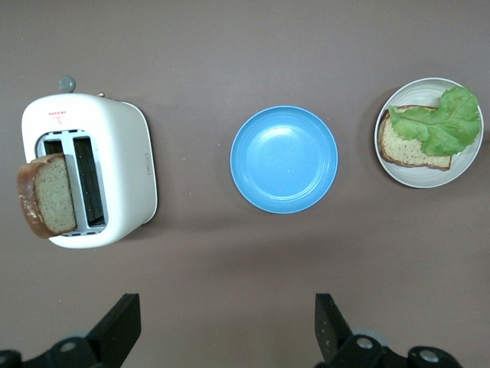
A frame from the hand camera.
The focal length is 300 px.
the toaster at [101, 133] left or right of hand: Left
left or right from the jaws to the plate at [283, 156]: Right
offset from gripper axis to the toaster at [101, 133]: 19.2 centimeters left and 11.4 centimeters up
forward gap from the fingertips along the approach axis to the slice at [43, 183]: 20.9 centimeters
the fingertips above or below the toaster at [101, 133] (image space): Below
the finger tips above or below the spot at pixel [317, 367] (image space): Above
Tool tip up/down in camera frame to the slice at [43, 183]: Up
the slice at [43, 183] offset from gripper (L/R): 24.6 centimeters left
